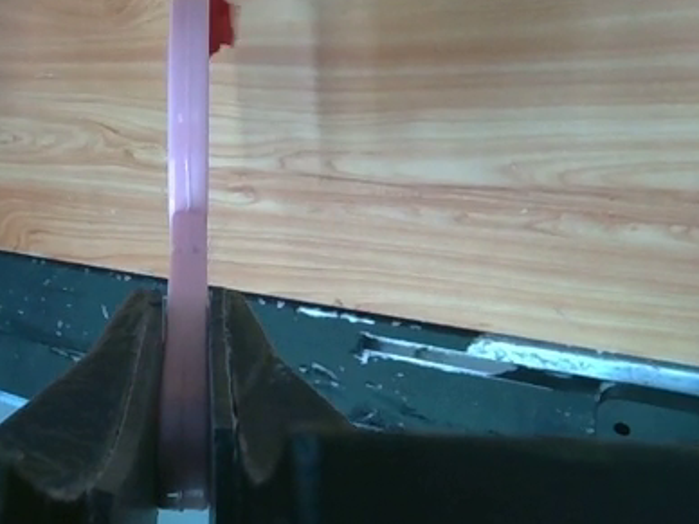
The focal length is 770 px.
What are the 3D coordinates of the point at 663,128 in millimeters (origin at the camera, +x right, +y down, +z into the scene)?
(107, -47, 294)

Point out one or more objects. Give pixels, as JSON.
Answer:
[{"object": "brush", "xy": [191, 135]}]

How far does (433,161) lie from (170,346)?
235 mm

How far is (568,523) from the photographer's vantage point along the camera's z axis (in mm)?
34

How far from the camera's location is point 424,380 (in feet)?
1.26

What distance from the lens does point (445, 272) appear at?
14.00 inches

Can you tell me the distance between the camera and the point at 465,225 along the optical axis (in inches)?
13.44

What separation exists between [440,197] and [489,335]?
6.7 cm

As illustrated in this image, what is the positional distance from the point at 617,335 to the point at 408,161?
10.7 cm

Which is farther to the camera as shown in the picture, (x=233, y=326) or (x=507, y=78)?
(x=507, y=78)

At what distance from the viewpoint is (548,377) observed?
359 millimetres

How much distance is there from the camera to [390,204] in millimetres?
350

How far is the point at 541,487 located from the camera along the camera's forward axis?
0.04 meters

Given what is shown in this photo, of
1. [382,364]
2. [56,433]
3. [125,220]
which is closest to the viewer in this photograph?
[56,433]

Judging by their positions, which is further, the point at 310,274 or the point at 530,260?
the point at 310,274

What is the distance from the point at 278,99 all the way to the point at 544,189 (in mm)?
118

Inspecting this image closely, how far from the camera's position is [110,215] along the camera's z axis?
1.394ft

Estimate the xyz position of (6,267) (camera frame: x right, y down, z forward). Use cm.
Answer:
(-22.7, 0.5, 48.4)
